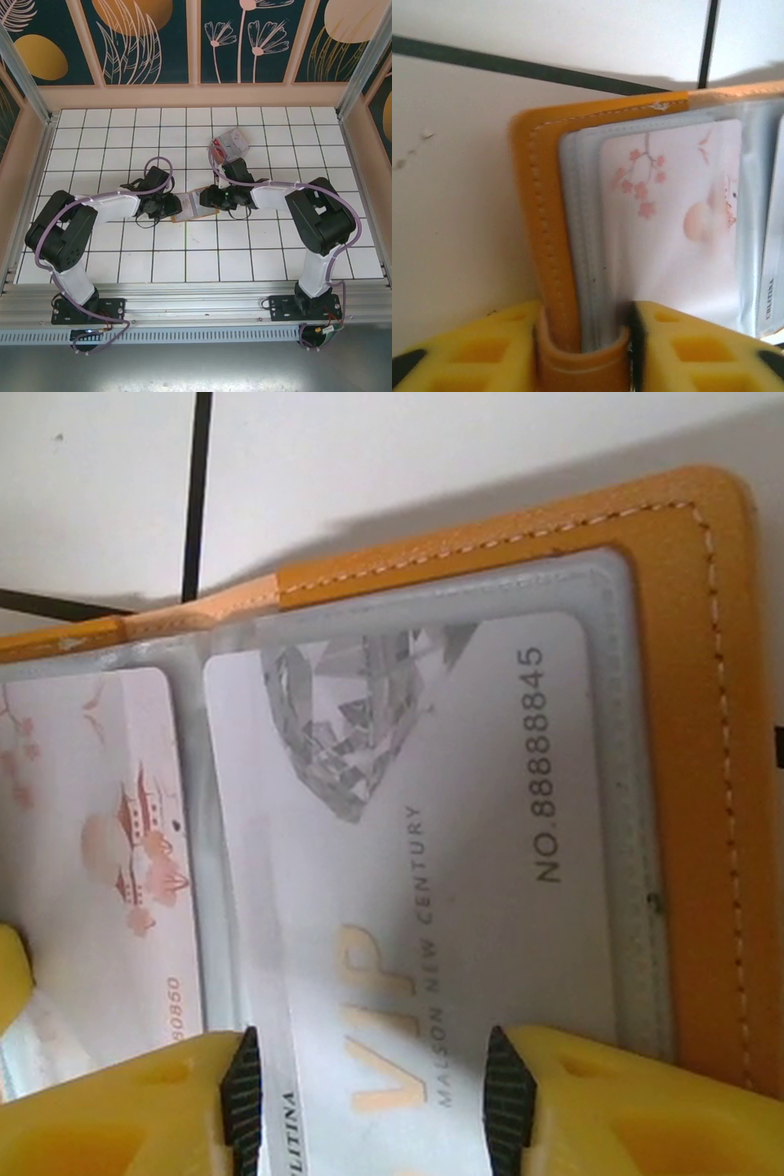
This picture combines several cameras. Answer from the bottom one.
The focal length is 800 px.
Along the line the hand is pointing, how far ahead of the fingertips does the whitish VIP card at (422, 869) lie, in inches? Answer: Around 0.4 in forward.
